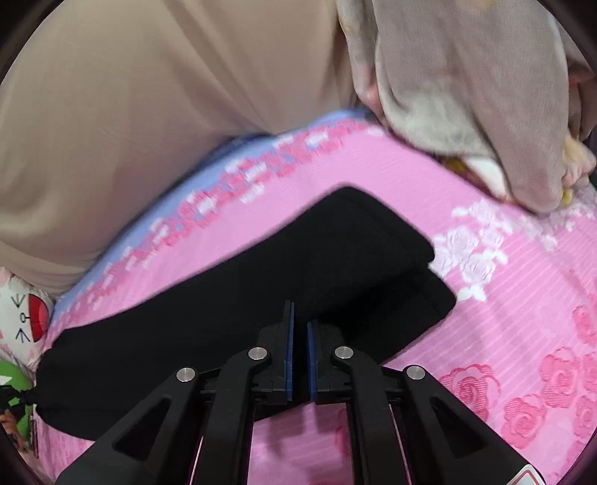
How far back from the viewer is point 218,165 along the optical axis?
0.394 meters

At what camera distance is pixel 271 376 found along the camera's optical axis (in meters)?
0.070

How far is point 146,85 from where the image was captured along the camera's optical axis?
221 millimetres

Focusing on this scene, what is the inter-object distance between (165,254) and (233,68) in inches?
11.47

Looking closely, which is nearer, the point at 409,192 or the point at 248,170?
the point at 409,192

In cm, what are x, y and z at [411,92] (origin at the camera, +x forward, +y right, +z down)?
(19.8, 13.0, -18.4)

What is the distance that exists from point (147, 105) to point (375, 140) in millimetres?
344

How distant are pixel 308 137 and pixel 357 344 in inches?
12.04

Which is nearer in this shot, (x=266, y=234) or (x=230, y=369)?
(x=230, y=369)

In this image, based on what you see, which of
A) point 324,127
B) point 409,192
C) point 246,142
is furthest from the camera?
point 246,142

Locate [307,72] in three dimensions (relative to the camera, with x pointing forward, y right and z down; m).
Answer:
(0.278, 0.011, -0.275)

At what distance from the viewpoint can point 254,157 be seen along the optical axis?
0.353 m

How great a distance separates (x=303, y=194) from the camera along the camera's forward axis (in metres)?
0.238

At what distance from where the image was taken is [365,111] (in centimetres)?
32.6

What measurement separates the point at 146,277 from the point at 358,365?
0.310 m

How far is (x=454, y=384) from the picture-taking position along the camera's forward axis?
0.083 meters

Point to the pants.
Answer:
(261,269)

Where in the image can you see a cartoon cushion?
[26,313]

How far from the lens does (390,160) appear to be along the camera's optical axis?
222 millimetres
